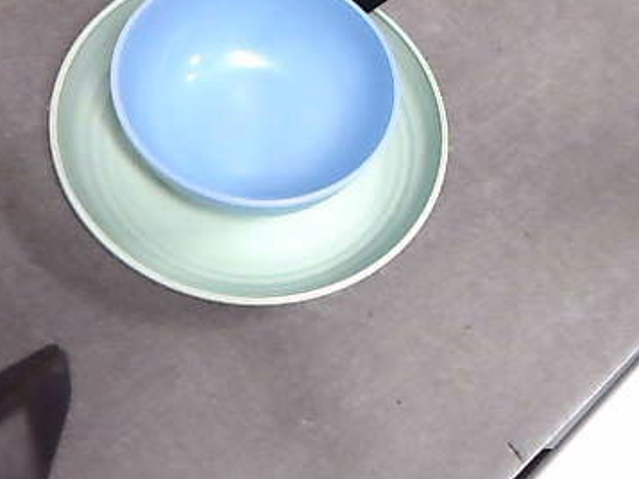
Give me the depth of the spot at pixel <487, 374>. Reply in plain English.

In this image, the depth of the spot at pixel <487, 374> is roughly 40.3 cm.

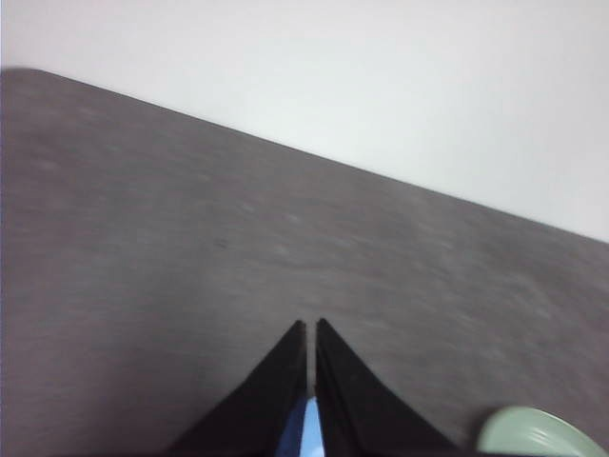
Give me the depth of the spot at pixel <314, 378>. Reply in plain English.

In this image, the depth of the spot at pixel <314, 378> is roughly 42.1 cm.

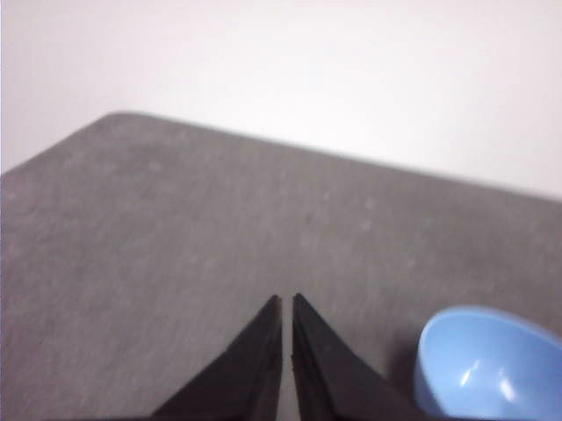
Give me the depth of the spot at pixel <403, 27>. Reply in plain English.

In this image, the depth of the spot at pixel <403, 27> is roughly 64.6 cm.

